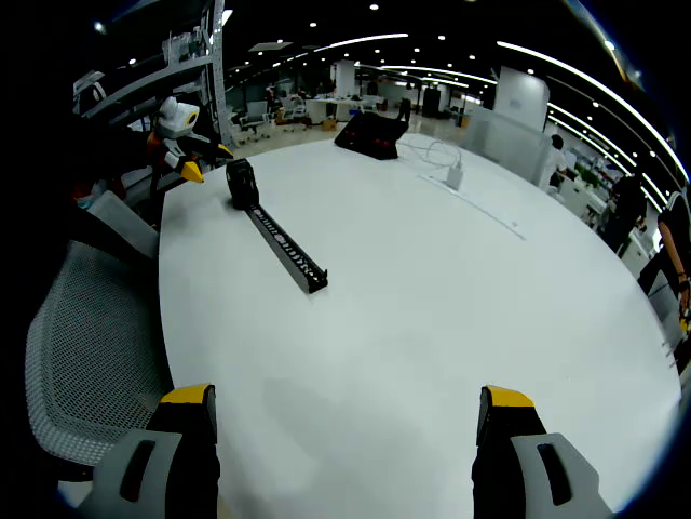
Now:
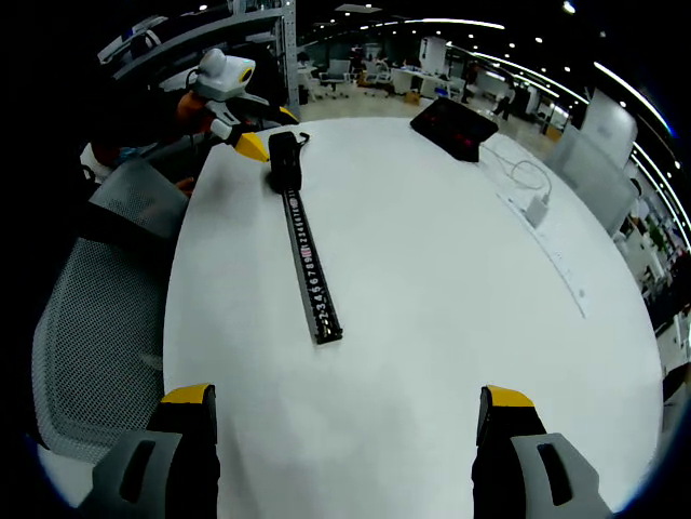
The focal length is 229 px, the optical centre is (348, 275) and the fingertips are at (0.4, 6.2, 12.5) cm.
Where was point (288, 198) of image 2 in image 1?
[252, 210]
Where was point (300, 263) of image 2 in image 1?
[278, 246]
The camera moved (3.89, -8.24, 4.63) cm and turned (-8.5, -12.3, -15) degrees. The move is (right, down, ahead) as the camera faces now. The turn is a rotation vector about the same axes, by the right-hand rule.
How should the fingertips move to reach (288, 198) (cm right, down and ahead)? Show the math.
Match in image 1: (252, 210)
Lens distortion: too large to triangulate
Depth by eye ≈ 30.9 cm
Right of the camera ≈ -8.6 cm
Down from the camera ≈ -11.2 cm
Offset = (right, down, depth) − fingertips = (-8.6, -11.2, 30.9) − (0.4, 6.2, 12.5) = (-9.0, -17.4, 18.4) cm
If I closed now, would that point be between the fingertips? no
